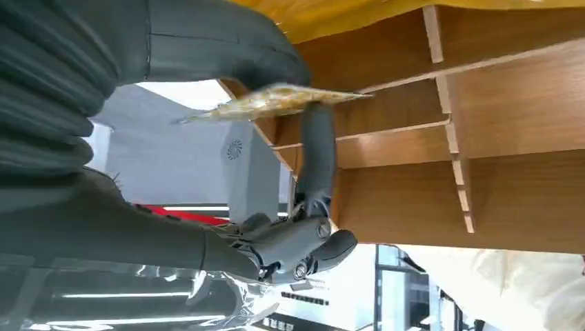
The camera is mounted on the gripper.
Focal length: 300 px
- Depth of the spot at pixel (494, 234) from the viewer?
A. 3.9 inches B. 7.5 inches C. 2.1 inches
- B. 7.5 inches
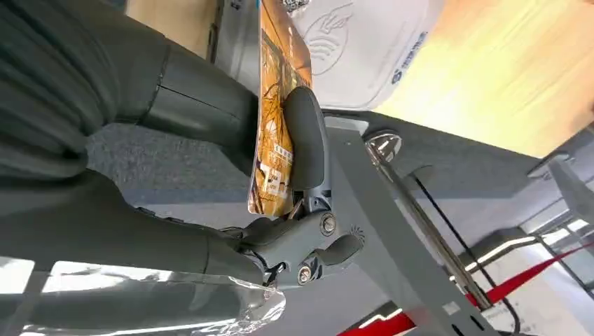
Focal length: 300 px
- Depth of the spot at pixel (347, 143) from the viewer?
A. 57.9 inches B. 240.8 inches C. 118.1 inches
- A. 57.9 inches
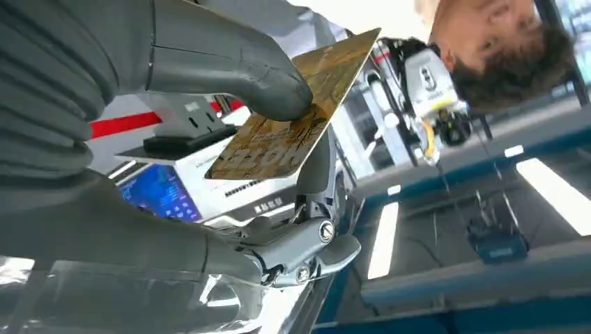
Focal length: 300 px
- Depth of the spot at pixel (430, 69) from the viewer?
A. 148.7 inches B. 14.3 inches C. 68.2 inches D. 31.3 inches
- C. 68.2 inches
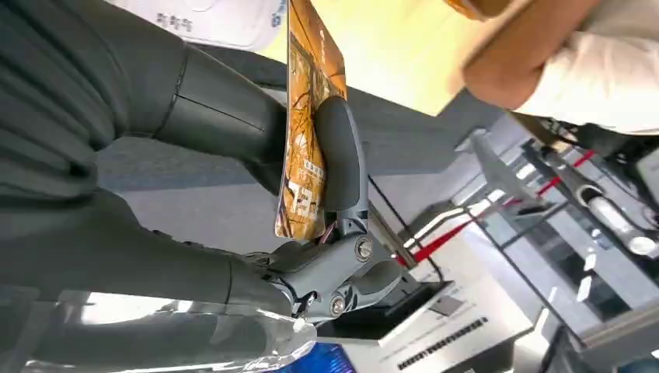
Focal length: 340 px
- Depth of the spot at pixel (618, 215) from the viewer?
A. 127.1 inches B. 61.2 inches
- B. 61.2 inches
